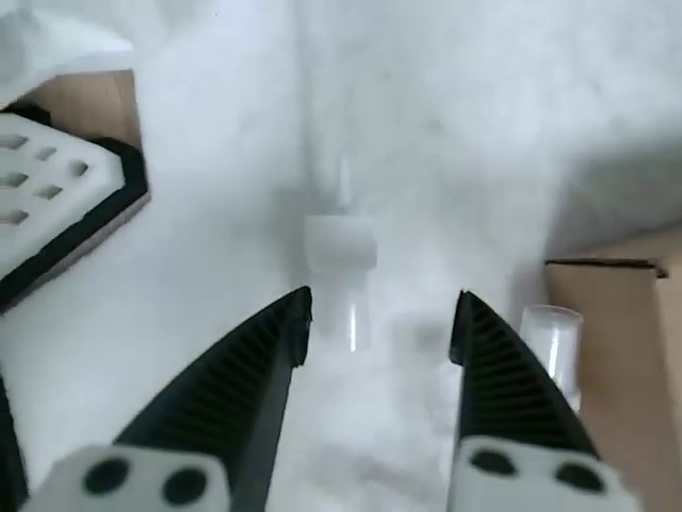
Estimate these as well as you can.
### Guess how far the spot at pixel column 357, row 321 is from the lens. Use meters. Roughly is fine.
0.17 m

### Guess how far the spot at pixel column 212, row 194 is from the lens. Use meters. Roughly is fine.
0.17 m

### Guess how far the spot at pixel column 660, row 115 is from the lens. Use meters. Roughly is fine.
0.19 m

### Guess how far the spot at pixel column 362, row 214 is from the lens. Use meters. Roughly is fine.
0.18 m

